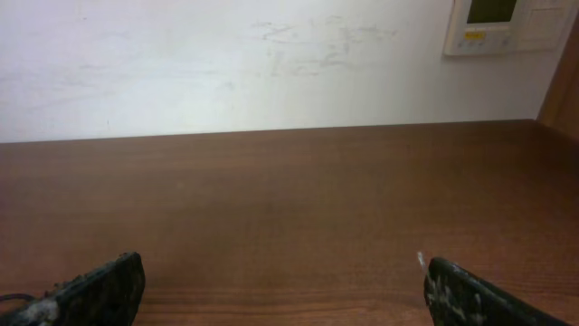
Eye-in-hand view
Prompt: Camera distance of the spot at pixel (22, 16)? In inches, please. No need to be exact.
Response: 20 inches.

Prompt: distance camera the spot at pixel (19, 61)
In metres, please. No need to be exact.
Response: 0.54 metres.

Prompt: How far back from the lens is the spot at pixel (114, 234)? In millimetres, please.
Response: 361 millimetres.

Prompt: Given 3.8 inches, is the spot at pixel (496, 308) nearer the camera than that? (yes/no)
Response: Yes.

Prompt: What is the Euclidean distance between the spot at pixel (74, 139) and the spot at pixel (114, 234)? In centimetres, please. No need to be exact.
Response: 38 centimetres.

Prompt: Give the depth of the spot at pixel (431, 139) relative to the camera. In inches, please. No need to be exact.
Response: 22 inches.

